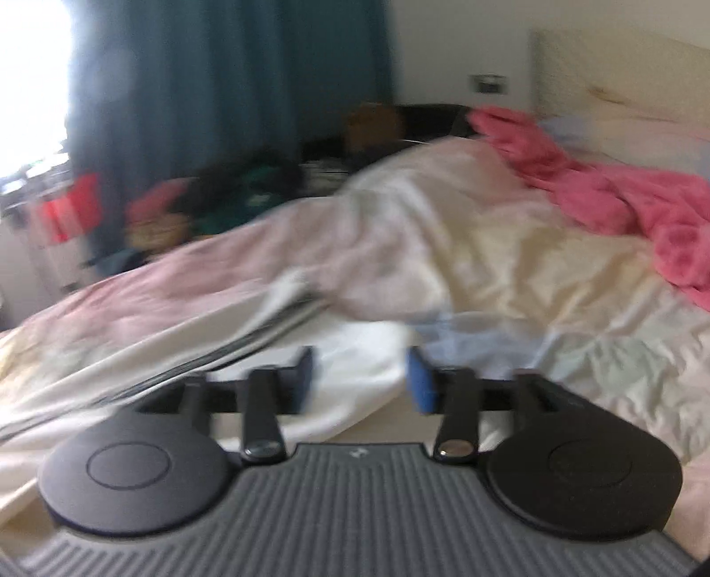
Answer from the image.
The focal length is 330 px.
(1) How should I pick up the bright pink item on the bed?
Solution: Pinch a raised fold and lift slowly so it doesn't snag the bedding.
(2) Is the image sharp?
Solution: No, it's rather blurry.
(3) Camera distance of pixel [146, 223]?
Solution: About 106.7 cm
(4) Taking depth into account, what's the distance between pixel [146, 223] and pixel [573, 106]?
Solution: About 168.2 cm
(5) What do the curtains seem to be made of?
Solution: They seem to be made of fabric.
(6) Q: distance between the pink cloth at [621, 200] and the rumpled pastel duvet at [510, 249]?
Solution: About 27.1 cm
